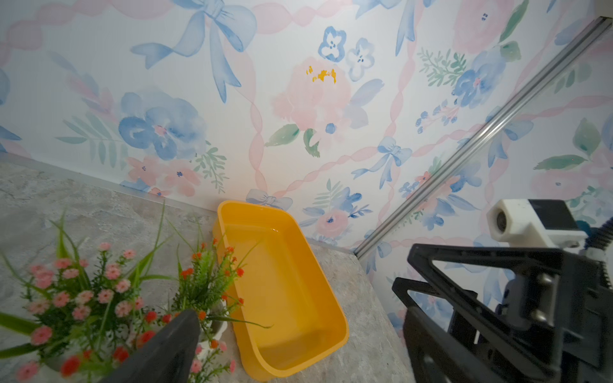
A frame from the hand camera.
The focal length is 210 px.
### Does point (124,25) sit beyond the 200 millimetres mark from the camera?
Yes

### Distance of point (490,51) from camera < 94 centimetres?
Yes

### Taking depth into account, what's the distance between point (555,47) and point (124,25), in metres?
Around 1.030 metres

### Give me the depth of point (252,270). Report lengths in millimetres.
Around 503 millimetres

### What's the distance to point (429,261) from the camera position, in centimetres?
Around 14.3 centimetres

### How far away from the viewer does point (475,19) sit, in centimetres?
Around 49.1 centimetres

